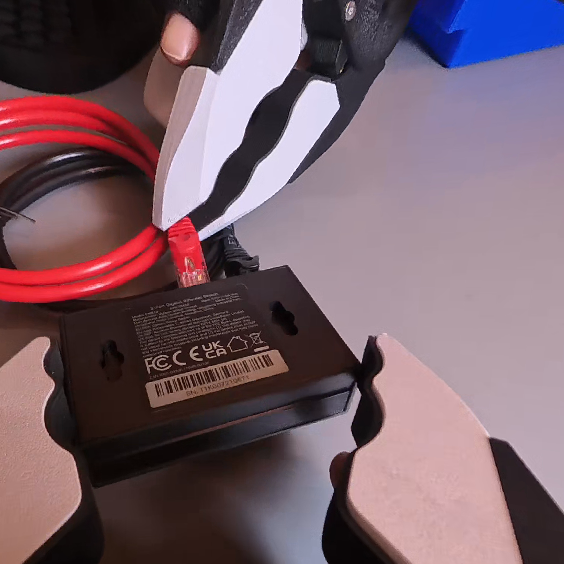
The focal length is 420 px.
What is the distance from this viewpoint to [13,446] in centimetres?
7.1

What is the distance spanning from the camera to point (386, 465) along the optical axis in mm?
78

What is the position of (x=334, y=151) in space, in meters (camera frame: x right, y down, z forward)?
(0.025, -0.068, 0.258)

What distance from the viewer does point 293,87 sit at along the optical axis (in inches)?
7.35

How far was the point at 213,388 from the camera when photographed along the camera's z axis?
11.3cm

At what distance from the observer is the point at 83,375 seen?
11.1 centimetres

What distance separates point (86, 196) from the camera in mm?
217

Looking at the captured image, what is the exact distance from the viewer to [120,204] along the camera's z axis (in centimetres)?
21.6

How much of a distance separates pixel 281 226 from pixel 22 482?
174mm

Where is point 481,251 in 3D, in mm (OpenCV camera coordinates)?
(92, -11, 226)

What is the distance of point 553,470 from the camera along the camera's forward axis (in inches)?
6.50

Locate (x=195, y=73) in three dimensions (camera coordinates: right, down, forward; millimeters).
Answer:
(-31, -67, 153)

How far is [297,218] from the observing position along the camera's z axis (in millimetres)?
225
